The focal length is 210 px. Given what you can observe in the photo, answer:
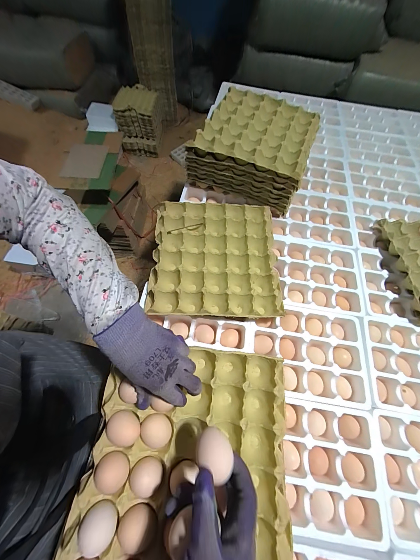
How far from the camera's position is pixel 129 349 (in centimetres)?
25.6

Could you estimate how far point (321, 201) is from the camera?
2.093 feet

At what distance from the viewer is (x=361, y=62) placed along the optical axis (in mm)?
1319

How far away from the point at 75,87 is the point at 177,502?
7.190 feet

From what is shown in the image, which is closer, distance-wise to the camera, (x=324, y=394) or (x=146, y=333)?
(x=146, y=333)

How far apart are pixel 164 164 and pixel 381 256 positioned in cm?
166.5

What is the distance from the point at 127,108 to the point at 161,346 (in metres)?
1.668

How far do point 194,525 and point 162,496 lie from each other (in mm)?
116

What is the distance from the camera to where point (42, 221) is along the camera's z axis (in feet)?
0.840

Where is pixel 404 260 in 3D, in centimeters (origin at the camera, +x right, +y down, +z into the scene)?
(46.1, -4.7, 50.6)

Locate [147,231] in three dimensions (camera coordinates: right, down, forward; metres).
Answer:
(-0.437, -0.339, 1.497)

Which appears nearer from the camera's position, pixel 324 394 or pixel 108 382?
pixel 108 382

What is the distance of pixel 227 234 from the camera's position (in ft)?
1.640

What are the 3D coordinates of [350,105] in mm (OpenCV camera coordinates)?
(571, -708, 865)

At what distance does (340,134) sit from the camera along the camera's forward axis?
30.18 inches

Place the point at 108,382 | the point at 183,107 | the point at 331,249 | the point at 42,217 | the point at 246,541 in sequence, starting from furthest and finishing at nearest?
1. the point at 183,107
2. the point at 331,249
3. the point at 108,382
4. the point at 42,217
5. the point at 246,541

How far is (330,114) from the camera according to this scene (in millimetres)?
817

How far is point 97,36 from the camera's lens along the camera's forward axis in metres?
1.288

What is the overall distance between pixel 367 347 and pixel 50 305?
1.565 m

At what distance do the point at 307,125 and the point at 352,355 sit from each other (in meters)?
0.587

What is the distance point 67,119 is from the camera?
1630 mm

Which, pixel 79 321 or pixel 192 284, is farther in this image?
pixel 79 321

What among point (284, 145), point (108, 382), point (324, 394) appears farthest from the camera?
point (284, 145)
